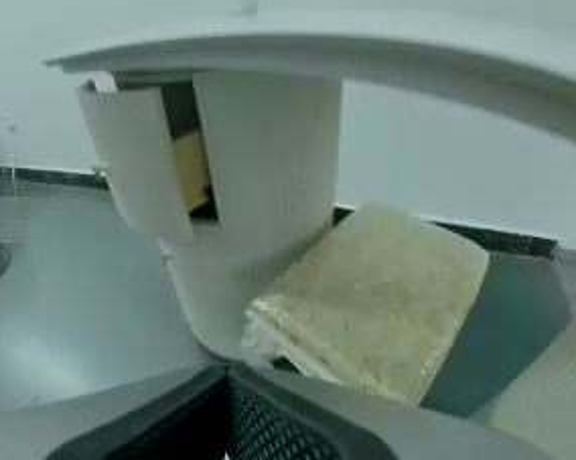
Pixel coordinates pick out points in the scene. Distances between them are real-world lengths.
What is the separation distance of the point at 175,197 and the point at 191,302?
34.8cm

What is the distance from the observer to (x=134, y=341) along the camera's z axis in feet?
2.820

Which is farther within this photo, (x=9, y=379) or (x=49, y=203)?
(x=49, y=203)

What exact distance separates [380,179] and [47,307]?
1331mm

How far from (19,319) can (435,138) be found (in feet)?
5.294

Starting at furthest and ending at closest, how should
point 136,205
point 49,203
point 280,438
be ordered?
point 49,203 → point 136,205 → point 280,438

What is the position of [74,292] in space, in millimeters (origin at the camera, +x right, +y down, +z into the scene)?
(-796, 250, 975)

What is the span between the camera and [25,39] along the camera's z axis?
38.18 inches

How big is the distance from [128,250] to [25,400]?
2.230 feet

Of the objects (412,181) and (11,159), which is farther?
(11,159)

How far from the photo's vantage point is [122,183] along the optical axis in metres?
0.440

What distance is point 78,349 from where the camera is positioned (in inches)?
31.84

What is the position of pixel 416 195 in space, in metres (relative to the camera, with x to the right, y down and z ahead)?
(0.485, -0.125, 1.139)

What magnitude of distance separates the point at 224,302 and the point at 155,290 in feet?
1.611

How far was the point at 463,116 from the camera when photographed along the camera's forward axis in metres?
0.923

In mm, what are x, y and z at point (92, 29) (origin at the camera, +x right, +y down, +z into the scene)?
(-752, -810, 923)

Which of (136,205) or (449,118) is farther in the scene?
(449,118)

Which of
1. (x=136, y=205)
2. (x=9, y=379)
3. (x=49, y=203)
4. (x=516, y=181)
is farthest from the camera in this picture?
(x=49, y=203)

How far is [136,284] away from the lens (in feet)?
3.373

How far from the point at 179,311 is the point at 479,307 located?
1057mm

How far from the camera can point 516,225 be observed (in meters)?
1.133

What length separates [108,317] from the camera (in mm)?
915

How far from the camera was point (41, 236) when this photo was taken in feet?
3.935
